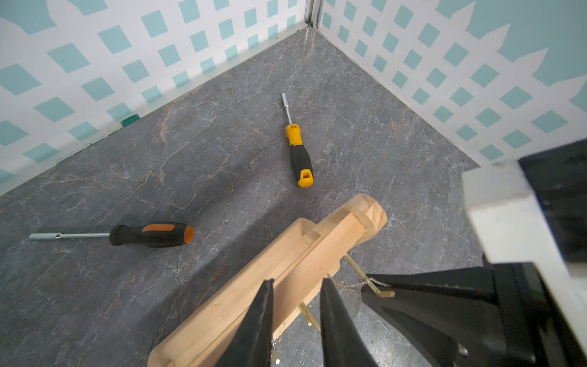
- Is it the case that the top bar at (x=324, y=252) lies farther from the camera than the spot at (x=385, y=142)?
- no
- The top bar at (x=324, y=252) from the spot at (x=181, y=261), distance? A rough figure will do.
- ~9 inches
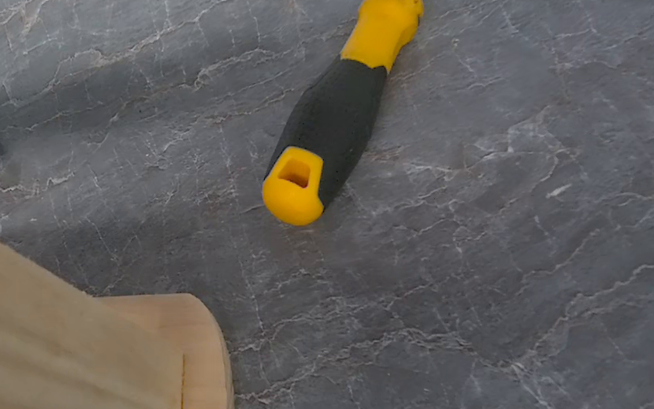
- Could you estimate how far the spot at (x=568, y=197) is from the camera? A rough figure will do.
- ~9 inches
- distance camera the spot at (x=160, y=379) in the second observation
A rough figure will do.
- ~7 inches
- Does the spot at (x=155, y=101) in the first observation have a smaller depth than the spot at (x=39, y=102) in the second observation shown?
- no
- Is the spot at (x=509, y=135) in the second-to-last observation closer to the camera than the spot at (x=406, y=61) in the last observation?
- no
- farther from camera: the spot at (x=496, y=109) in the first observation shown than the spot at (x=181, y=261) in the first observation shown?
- yes
